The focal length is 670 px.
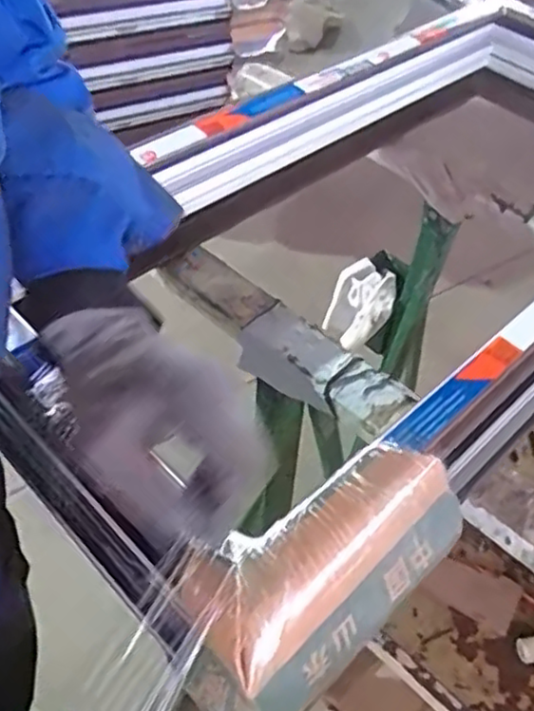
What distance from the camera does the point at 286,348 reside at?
722 millimetres

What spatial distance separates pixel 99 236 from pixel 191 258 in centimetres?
39.8

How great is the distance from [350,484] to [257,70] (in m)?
0.913

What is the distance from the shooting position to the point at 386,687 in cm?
98.4

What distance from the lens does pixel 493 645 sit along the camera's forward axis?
2.440ft

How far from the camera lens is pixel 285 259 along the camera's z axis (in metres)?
2.012

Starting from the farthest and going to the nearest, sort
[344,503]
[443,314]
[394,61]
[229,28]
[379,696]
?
[229,28], [443,314], [379,696], [394,61], [344,503]

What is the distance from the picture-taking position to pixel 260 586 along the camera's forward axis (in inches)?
15.75

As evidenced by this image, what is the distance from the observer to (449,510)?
0.493m

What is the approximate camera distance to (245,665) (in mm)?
385

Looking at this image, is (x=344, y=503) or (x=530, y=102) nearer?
(x=344, y=503)

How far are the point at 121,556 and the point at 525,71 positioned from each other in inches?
38.23

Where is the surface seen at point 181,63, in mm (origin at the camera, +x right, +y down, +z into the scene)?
(-290, -993, 2288)

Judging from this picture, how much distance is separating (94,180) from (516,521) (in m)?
0.454

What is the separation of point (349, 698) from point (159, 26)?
6.687 feet

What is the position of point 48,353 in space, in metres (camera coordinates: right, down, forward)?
(-0.128, -0.001, 0.402)

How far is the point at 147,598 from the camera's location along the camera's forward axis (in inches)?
17.88

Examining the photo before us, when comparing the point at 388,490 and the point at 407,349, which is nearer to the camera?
the point at 388,490

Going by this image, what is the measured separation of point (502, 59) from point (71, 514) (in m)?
0.971

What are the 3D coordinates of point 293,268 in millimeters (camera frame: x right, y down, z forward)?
(78, -258, 1981)

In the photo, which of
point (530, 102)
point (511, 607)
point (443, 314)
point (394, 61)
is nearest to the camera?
point (511, 607)

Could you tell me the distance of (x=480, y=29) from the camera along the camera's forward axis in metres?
1.058

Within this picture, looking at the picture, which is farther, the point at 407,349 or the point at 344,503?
the point at 407,349
